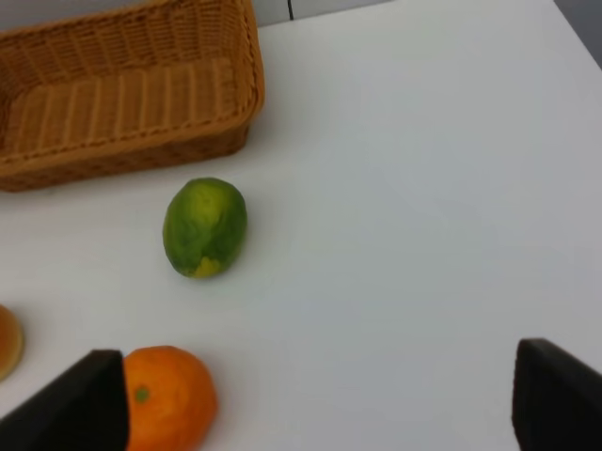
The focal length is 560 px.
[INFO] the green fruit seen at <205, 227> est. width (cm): 6.2
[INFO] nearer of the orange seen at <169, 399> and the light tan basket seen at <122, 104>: orange
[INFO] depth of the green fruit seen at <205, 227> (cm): 41.8
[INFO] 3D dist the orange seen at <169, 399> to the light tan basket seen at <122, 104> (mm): 345
